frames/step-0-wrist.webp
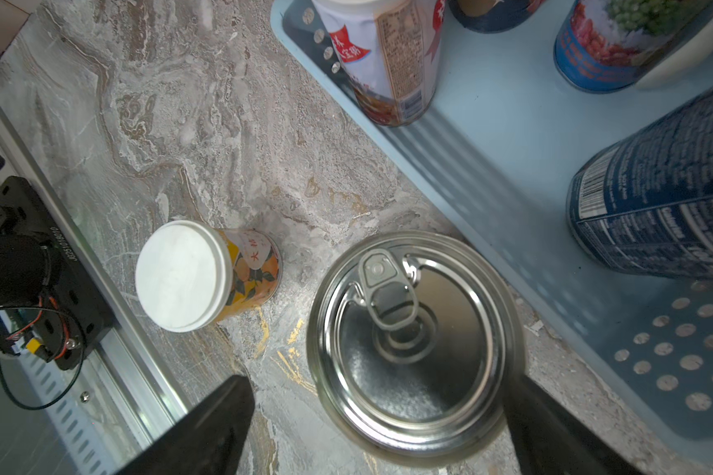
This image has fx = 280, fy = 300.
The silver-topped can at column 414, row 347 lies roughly 2.2 cm from the fingertips.
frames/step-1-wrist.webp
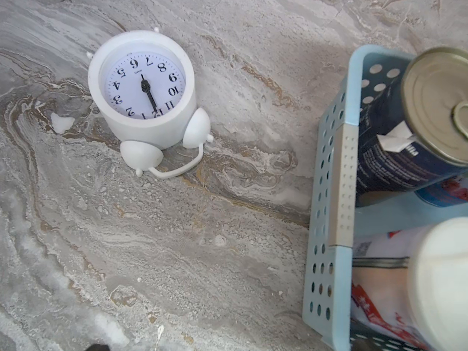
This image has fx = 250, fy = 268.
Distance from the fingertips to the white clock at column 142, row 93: 20.4 cm.
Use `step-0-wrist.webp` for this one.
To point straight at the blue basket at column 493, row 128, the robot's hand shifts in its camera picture up.
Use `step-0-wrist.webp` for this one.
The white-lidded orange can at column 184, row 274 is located 14.9 cm from the end effector's fingertips.
